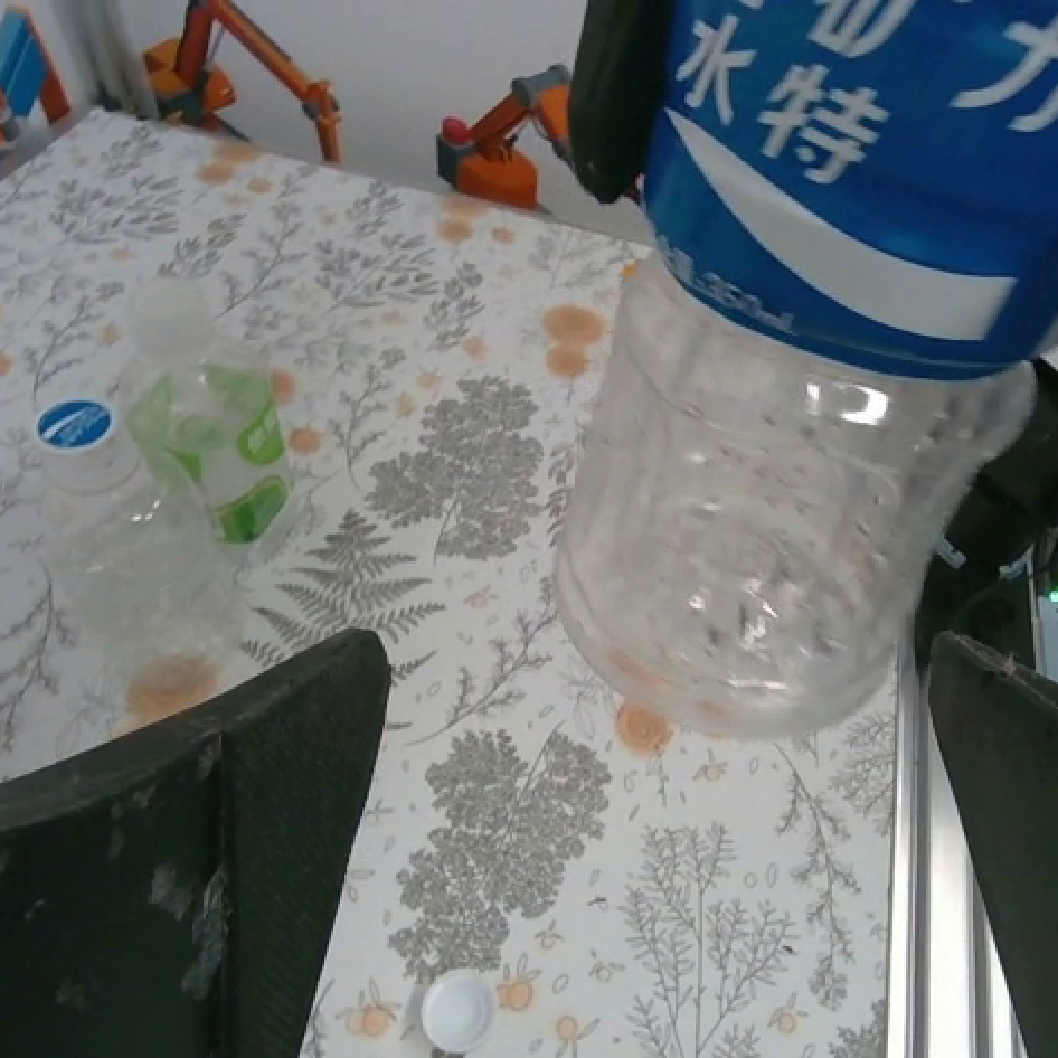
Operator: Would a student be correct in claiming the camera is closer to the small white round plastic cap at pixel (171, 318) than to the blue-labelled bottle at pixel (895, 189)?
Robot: no
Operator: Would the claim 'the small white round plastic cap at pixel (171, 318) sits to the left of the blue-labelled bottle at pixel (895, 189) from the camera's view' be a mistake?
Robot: no
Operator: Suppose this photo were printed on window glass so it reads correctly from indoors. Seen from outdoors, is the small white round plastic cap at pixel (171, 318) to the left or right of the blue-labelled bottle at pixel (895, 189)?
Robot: right
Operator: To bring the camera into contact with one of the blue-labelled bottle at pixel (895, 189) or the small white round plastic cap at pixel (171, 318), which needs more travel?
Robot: the small white round plastic cap
